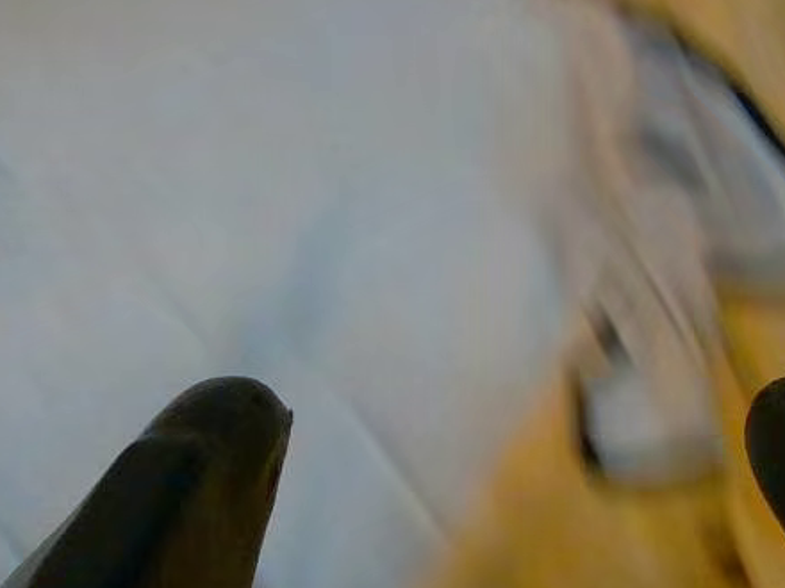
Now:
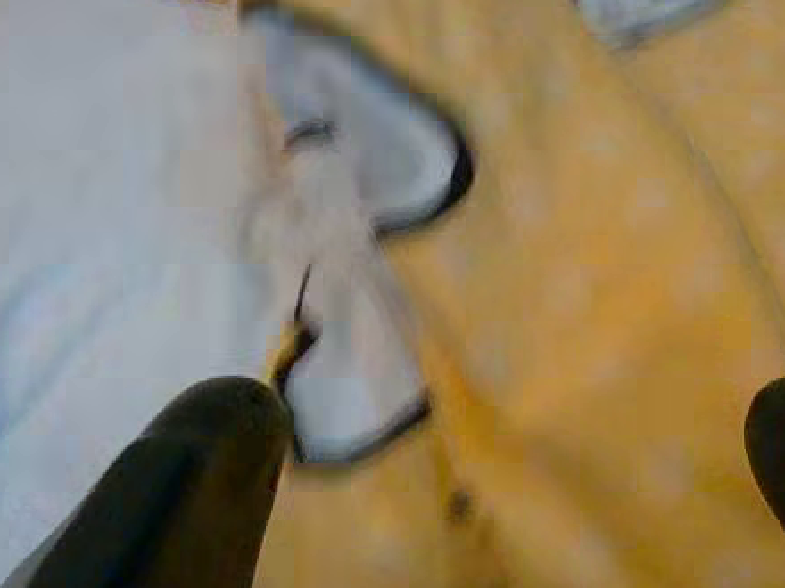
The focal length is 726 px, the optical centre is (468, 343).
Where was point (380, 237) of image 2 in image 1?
[718, 284]
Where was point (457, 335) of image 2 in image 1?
hidden
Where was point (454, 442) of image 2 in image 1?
[740, 502]
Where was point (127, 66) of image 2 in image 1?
[448, 18]
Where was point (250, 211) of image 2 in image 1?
[558, 202]
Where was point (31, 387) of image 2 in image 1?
[334, 309]
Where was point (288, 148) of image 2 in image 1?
[626, 160]
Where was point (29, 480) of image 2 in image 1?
[320, 393]
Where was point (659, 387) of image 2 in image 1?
out of view
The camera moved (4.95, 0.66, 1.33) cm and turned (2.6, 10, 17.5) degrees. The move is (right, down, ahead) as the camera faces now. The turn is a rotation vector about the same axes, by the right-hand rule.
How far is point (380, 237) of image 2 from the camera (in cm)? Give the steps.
Match in image 1: (718, 284)
Lens distortion: small
Corrected for the turn = (718, 284) rotated by (-2.6, -10, -17.5) degrees = (561, 268)
Shift in x = 561 - 380 = 181 px
Pixels from centre = 561 - 468 = 93 px
Depth = (focal length × move right - pixels from centre × move ahead) / shift = (726 × 4.95 - 93 × 1.33) / 181 = (3593.7 - 123.69) / 181 = 3470.01 / 181 = 19.2 cm
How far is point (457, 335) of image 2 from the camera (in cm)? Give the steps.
Match in image 1: hidden, so can't triangulate
Estimated depth ≈ 17.8 cm
